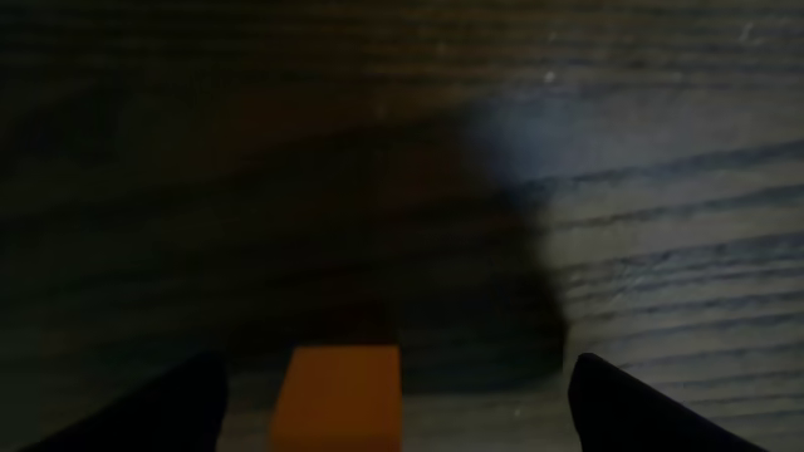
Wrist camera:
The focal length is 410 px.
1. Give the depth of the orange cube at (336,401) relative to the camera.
About 3.2 inches
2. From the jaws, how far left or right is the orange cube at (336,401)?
Left 0.5 inches
